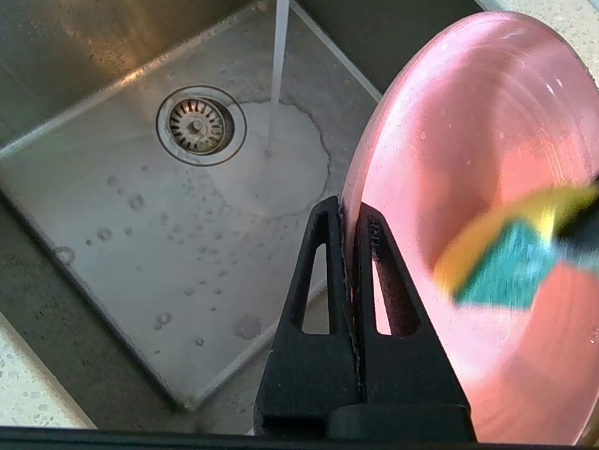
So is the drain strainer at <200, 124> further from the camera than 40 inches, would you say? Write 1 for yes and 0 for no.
0
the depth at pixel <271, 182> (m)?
0.546 metres.
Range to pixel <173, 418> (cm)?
40.9 centimetres.
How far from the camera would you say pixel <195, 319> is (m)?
0.480 metres.
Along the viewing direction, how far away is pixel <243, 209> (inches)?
20.8 inches.
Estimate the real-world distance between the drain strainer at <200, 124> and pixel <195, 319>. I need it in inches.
10.0 inches.
